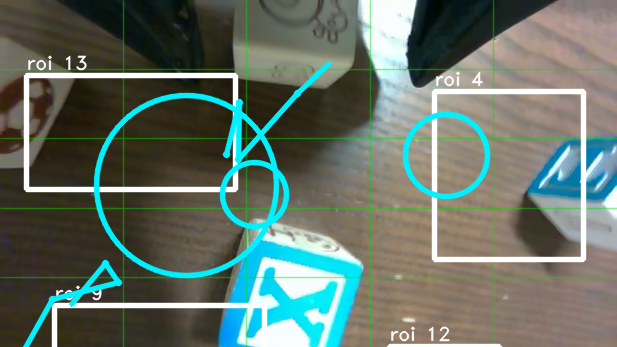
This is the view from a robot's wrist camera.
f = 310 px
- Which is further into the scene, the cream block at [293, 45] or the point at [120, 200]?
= point at [120, 200]
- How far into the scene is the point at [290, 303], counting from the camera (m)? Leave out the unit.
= 0.078
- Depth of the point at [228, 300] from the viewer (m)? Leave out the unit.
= 0.077
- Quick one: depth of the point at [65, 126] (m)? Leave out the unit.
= 0.092
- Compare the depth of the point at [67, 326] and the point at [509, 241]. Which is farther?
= point at [509, 241]
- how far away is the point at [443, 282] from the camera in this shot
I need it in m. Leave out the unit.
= 0.121
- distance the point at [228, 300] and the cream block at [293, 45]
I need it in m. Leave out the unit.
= 0.064
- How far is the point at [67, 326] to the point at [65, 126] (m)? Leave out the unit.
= 0.060
